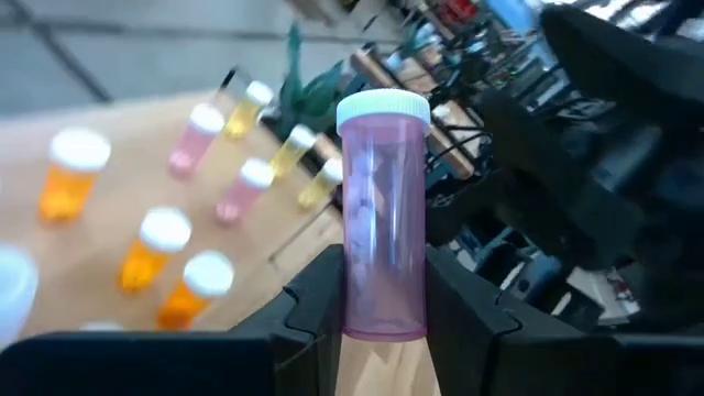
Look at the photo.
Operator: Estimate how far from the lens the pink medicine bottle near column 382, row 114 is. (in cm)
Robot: 10.0 cm
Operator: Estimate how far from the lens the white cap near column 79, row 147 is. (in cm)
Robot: 20.7 cm
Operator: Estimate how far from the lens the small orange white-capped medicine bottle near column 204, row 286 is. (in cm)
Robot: 20.6 cm
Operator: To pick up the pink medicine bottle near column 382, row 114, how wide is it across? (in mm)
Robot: 23 mm
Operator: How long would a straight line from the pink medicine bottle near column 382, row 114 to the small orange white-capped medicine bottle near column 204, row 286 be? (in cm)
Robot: 16.0 cm
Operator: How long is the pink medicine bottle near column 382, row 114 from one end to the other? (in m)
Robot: 0.070 m
